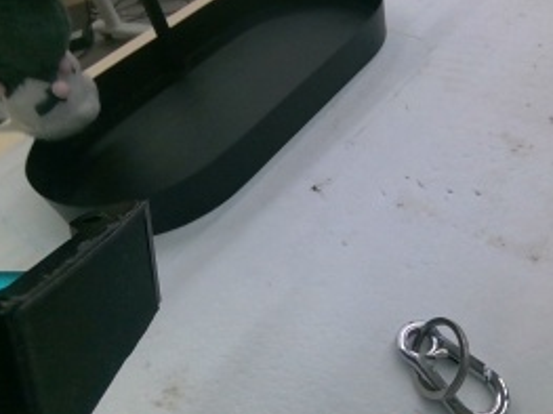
camera depth of pixel <261, 326> (cm) ... 21.3
camera depth of pixel <259, 295> (cm) ... 22.5
camera depth of pixel <186, 330> (cm) ... 22.3
camera depth of pixel <188, 385> (cm) ... 20.4
camera depth of pixel <282, 341> (cm) ... 20.6
